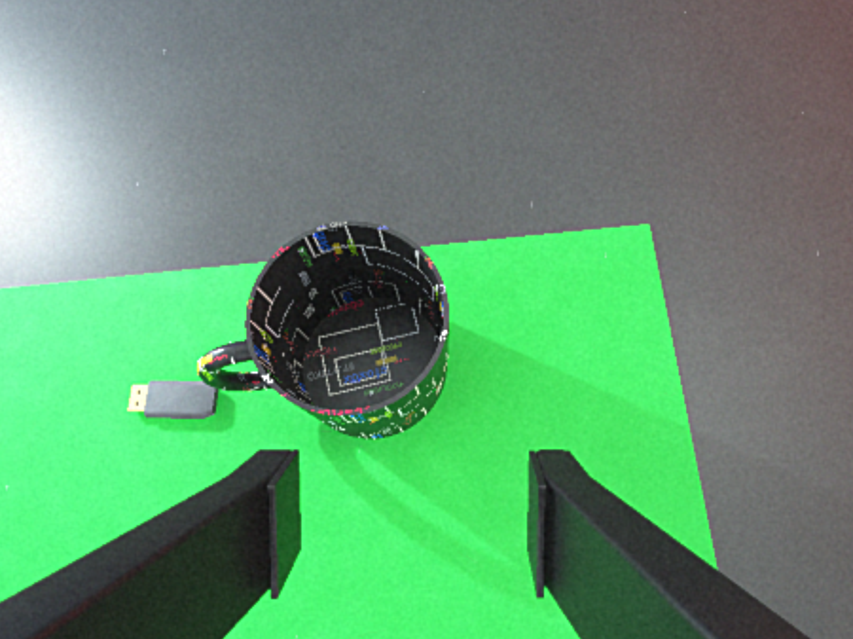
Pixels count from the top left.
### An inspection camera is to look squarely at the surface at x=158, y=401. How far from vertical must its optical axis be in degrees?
0

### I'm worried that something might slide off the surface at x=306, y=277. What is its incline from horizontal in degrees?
88

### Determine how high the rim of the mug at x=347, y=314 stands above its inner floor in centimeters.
8.7

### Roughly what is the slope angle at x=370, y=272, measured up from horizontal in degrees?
88

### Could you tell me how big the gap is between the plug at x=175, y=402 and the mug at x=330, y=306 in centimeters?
2.5

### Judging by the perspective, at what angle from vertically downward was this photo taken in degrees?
18

